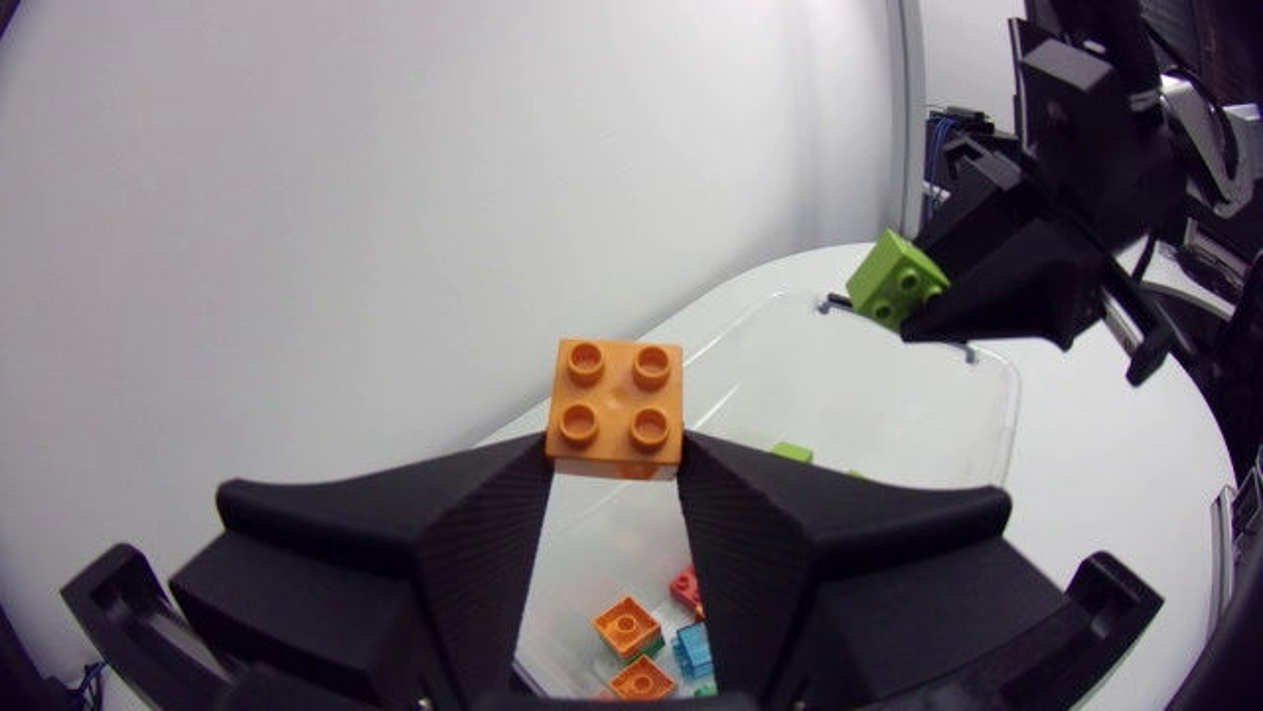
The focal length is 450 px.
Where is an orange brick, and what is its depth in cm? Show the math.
Location: (618, 405)
Edge pixels: (548, 405), (682, 412)
Size in pixels = sqrt((682 - 548)^2 + (412 - 405)^2) = 134 px
Real size ≈ 3.1 cm
Distance from the camera = focal length * real size / size in pixels = 450 * 3.1 / 134 = 10.4 cm
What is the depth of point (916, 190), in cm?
71.6
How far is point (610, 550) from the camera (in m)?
0.24
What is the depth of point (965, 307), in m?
0.12
